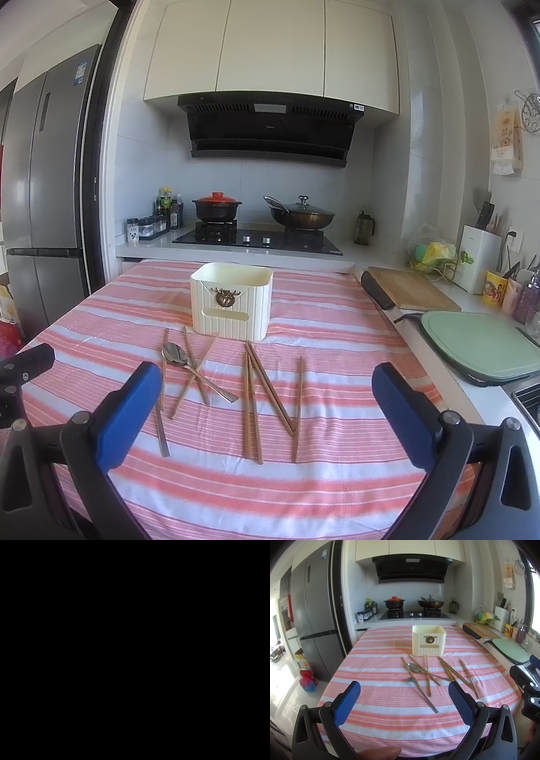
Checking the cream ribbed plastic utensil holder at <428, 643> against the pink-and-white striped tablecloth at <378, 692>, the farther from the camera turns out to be the cream ribbed plastic utensil holder.
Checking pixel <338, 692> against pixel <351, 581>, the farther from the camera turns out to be pixel <351, 581>.
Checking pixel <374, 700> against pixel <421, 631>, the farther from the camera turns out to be pixel <421, 631>.
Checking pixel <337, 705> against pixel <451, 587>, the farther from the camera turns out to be pixel <451, 587>.
